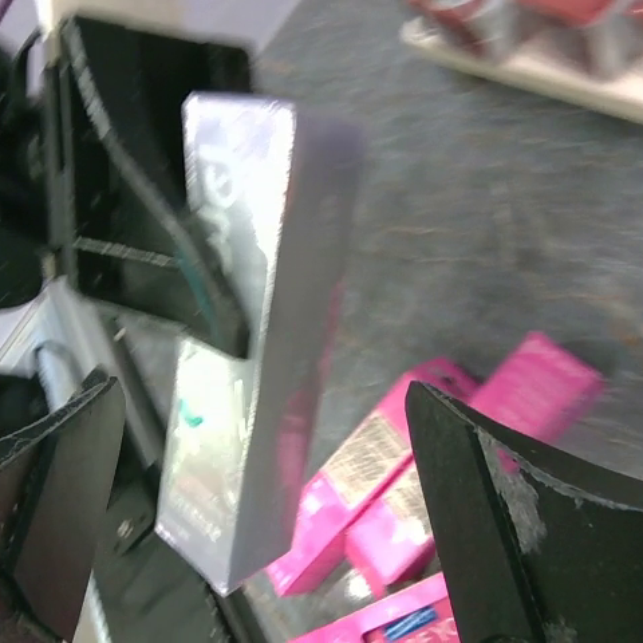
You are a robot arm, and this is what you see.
hmm, the bright pink carton at column 374, row 454... left of my hand or right?
right

Left or right: where is the tabbed pink carton at column 540, row 389 relative to the jaws?
right

How much farther forward along the tool axis is the bright pink carton at column 374, row 454 than the fingertips, in millimeters?
63

What's the approach-axis offset to the tabbed pink carton at column 540, row 389 from the fingertips, in millimeters?
67

